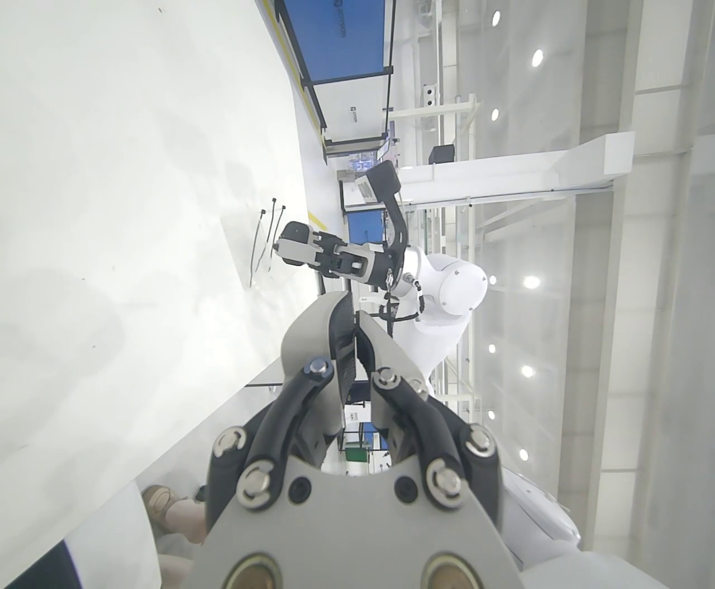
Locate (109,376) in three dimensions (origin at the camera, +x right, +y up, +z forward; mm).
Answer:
(-152, -46, 156)

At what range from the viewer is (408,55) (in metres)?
3.592

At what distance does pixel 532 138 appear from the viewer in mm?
3294

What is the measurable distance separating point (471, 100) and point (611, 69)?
55.30 inches

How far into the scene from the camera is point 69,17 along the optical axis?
145 mm

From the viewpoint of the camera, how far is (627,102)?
2.572m

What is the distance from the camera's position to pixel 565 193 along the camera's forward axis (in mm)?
2958

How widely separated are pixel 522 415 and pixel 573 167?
3430 mm

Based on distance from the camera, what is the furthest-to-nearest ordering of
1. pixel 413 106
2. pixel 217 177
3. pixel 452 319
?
pixel 413 106 → pixel 452 319 → pixel 217 177

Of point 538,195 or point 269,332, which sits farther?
point 538,195

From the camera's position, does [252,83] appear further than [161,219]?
Yes

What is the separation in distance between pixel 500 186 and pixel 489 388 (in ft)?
10.968

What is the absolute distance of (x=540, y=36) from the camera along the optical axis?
10.108ft

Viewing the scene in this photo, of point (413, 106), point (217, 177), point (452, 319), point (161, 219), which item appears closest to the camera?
point (161, 219)

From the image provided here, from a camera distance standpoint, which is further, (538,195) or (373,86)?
(538,195)

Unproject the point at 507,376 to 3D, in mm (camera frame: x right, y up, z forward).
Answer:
(2544, -1204, 4063)

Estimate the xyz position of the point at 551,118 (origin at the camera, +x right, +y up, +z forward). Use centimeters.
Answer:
(246.7, 228.3, 308.2)

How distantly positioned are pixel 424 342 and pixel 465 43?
5.473 metres

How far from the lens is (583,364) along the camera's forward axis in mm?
3095

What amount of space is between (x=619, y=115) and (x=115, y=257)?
14.453ft

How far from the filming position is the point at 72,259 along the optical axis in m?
0.141

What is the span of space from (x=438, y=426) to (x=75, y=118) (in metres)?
0.246

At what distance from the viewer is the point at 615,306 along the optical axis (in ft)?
8.726
